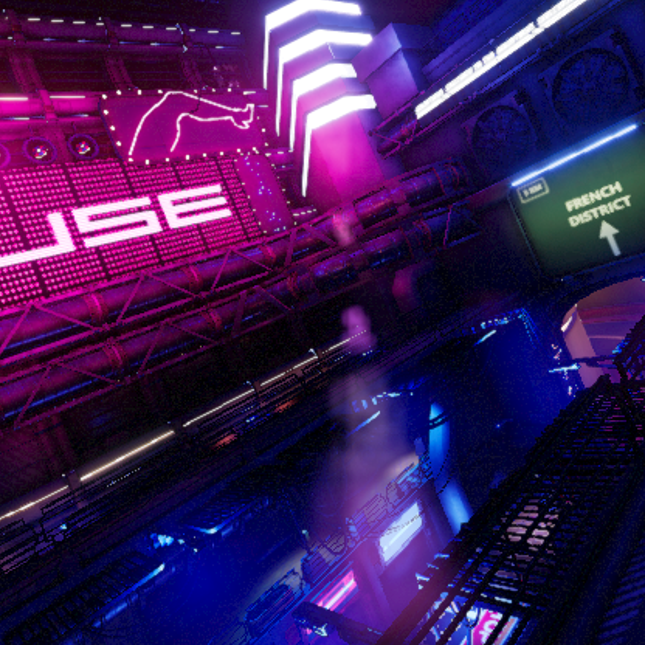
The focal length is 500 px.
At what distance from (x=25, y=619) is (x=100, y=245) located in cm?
1758

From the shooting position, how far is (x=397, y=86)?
101ft

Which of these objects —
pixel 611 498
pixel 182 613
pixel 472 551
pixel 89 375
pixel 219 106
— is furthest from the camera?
pixel 219 106

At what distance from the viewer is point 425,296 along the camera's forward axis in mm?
29937

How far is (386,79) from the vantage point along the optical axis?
31213mm

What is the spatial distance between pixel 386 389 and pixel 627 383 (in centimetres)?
1246

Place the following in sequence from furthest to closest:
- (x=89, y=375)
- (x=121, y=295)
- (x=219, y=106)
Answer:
(x=219, y=106) > (x=121, y=295) > (x=89, y=375)

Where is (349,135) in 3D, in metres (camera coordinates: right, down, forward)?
(1.90, -12.85, 32.59)

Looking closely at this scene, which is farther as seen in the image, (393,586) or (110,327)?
(393,586)

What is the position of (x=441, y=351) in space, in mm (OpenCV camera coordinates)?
(5220, 1139, 21619)

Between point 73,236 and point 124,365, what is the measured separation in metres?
7.08

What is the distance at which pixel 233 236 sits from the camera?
30046mm

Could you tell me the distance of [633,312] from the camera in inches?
2335

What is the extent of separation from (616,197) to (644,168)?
1.70 metres

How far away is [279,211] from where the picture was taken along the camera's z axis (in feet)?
106

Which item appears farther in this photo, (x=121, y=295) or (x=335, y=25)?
(x=335, y=25)

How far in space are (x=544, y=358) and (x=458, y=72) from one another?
1809cm

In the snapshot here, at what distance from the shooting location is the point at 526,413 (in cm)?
3035

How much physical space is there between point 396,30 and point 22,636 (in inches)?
1283

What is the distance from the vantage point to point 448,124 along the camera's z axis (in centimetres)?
3037

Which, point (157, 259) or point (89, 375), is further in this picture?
point (157, 259)

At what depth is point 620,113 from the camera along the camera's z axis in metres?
22.6

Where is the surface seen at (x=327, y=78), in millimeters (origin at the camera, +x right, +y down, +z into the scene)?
(413, -17055, 32848)
